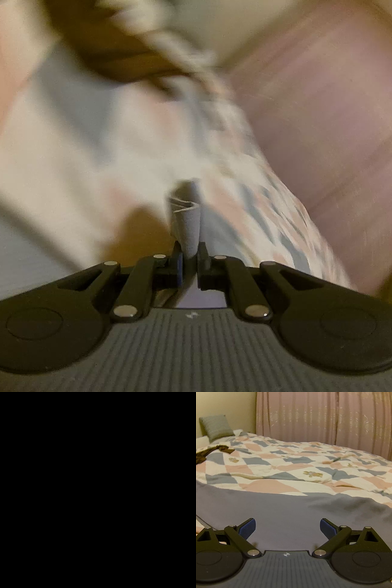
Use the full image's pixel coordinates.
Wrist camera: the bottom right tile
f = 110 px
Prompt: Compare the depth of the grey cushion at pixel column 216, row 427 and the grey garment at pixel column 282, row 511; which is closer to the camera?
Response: grey garment

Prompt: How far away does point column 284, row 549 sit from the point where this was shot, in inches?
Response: 6.6

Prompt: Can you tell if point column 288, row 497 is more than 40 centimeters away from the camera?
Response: No

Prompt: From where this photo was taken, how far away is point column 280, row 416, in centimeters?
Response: 171.3

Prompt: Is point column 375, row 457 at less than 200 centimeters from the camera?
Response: Yes

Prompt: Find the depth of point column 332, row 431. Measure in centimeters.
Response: 161.0

